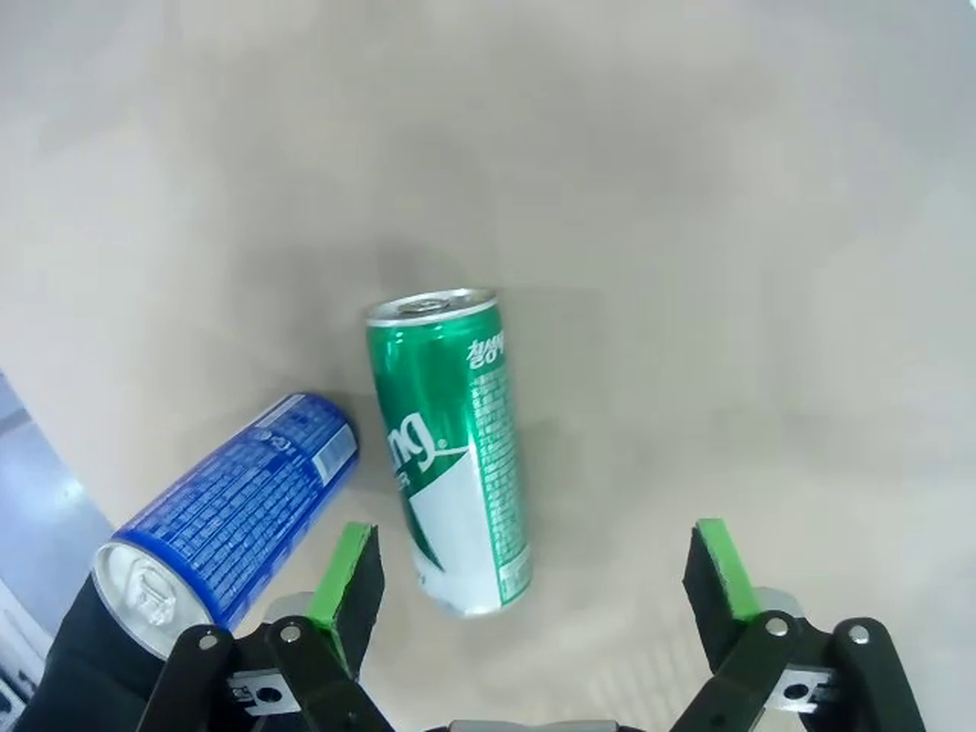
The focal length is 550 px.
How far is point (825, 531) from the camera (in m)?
0.234
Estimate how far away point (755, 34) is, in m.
0.172
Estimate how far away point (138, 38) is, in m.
0.210
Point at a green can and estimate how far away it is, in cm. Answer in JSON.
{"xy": [435, 342], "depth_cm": 18.8}
